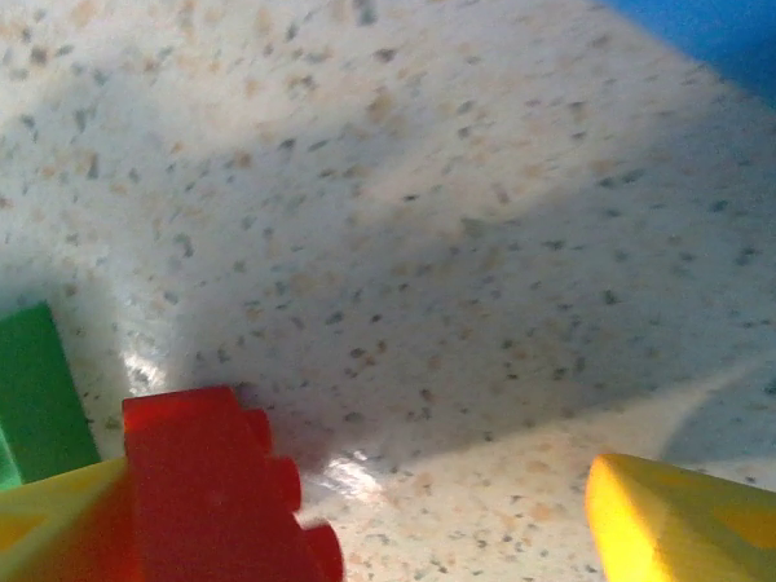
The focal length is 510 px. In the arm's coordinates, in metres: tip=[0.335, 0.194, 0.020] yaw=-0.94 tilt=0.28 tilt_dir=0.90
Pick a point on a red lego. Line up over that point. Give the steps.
Red lego: at (212, 495)
Spot straight below the gripper: (374, 458)
Offset right in the image ≈ -0.021 m
Offset up in the image ≈ 0.010 m, after correcting for the viewing angle (in raw pixels, the point is below the landing spot)
Image right, in the arm's axes = (cos(yaw), sin(yaw)) = (cos(-0.94), sin(-0.94)) = (0.590, -0.808)
Image up, in the arm's axes = (-sin(yaw), cos(yaw)) = (0.808, 0.590)
Move = offset right · image right + offset up · image up = -0.021 · (0.590, -0.808) + 0.010 · (0.808, 0.590) = (-0.004, 0.023) m
Target = tip + move = (0.335, 0.194) + (-0.004, 0.023) = (0.331, 0.217) m
Distance to move = √((-0.004)² + 0.023²) = 0.023 m
Already lined up (within 0.02 m)? 0.023 ≥ 0.02, so no
